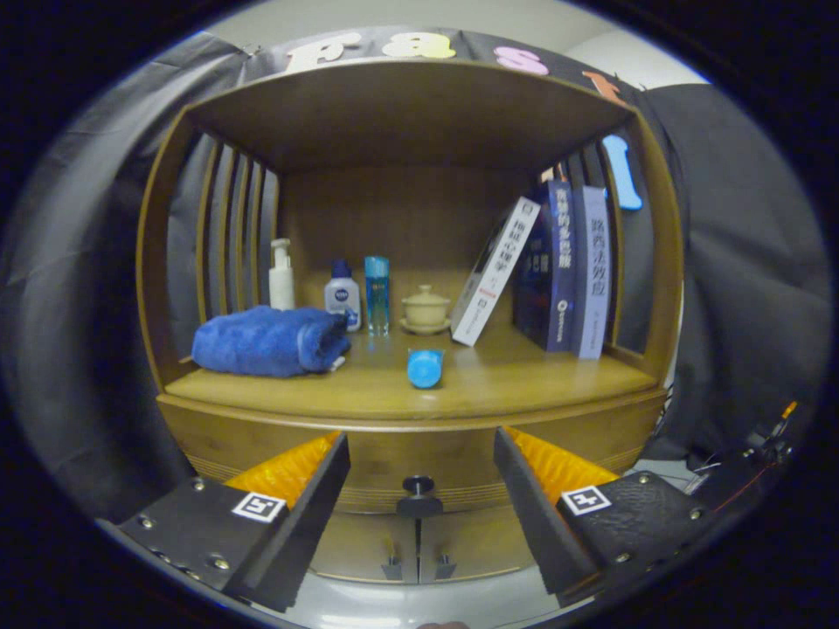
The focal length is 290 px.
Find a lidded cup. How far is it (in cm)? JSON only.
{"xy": [425, 309], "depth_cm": 44.0}
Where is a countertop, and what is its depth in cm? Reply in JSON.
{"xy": [519, 385], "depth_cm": 26.3}
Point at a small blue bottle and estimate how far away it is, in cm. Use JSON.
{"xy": [425, 368], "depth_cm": 25.6}
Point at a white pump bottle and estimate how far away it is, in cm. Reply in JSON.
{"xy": [280, 276], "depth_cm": 42.1}
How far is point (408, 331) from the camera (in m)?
0.480
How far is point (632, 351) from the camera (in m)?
0.289
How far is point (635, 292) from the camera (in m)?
0.641
